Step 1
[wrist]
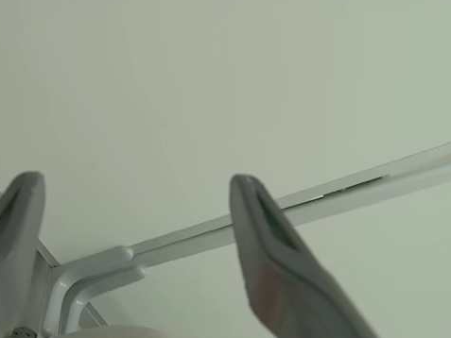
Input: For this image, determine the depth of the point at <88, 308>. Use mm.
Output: 999
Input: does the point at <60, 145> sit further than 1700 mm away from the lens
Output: no
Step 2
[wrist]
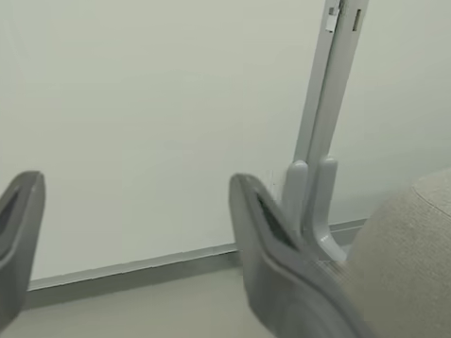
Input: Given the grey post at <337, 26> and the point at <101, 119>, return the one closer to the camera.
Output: point at <101, 119>
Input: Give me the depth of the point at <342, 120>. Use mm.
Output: 879
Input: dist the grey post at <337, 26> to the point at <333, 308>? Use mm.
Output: 768
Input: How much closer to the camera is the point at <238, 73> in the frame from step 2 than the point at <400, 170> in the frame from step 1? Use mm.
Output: 184
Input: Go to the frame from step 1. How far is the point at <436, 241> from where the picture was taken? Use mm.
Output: 1037
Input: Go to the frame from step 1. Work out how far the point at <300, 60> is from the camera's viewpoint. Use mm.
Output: 738
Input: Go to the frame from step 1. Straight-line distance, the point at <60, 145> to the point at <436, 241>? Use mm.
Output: 772
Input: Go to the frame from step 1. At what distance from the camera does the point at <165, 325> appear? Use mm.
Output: 1091
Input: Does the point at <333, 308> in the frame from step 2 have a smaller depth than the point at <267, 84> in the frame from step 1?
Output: yes
